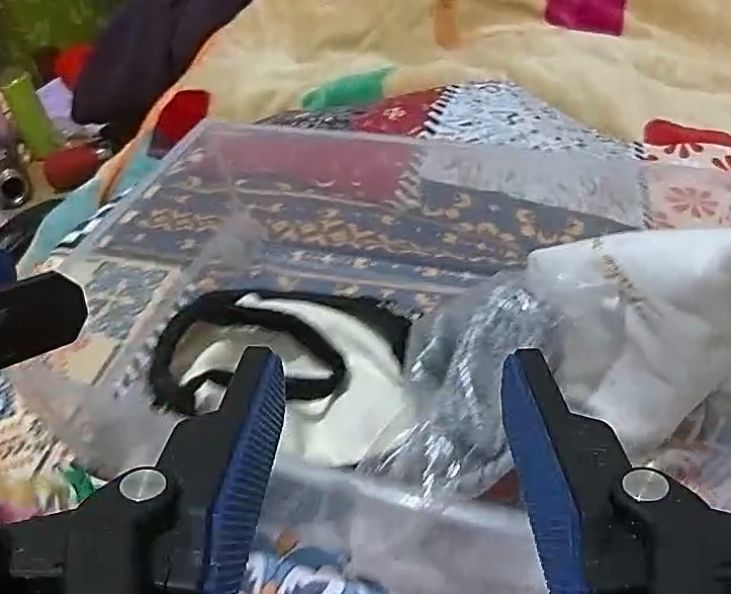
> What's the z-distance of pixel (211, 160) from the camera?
Around 29.9 centimeters
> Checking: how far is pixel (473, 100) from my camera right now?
Around 44.6 centimeters
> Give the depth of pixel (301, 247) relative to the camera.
Around 33.5 centimeters
